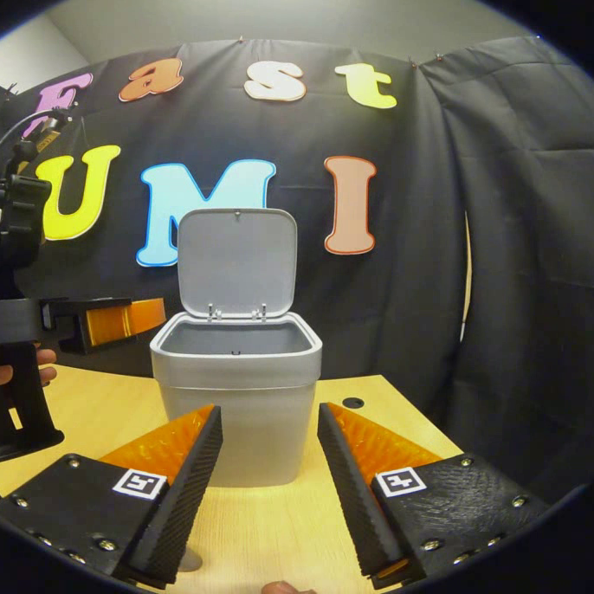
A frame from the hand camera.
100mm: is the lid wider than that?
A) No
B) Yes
B
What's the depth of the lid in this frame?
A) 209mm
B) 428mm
B
